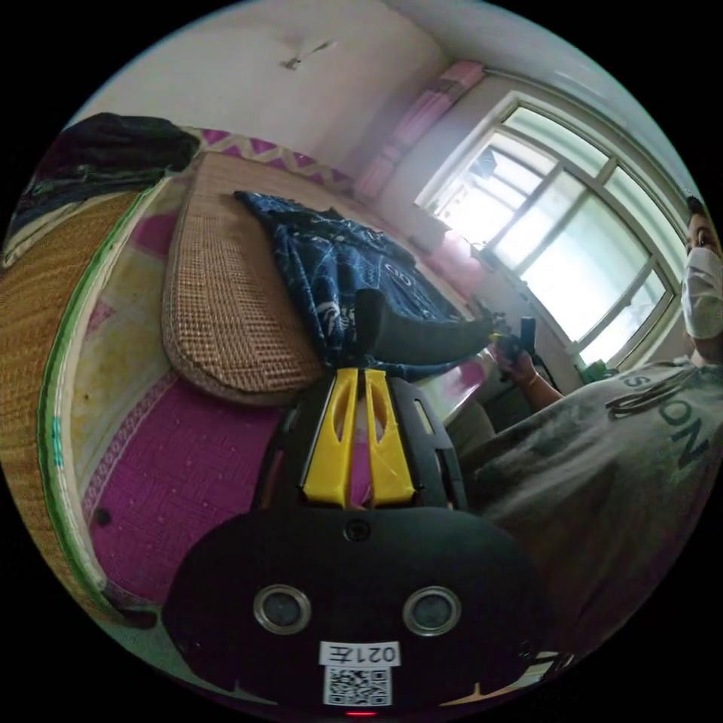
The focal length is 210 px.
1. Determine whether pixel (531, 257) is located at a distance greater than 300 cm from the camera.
nope
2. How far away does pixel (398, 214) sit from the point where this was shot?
155.7 cm
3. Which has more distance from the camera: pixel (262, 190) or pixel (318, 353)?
pixel (262, 190)
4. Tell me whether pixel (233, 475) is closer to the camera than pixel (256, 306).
yep
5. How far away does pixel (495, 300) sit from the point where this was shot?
125.5 cm
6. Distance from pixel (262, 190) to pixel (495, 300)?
144.3 cm
